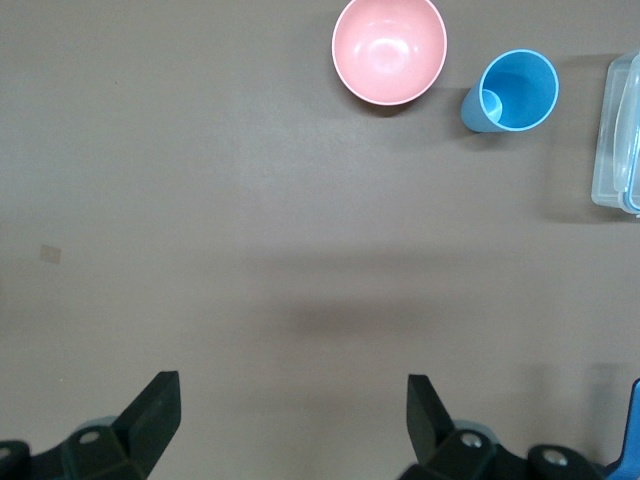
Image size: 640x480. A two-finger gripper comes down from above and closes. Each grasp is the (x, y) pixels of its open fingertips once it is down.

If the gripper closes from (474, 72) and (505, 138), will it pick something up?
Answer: Yes

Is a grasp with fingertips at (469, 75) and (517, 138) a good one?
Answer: Yes

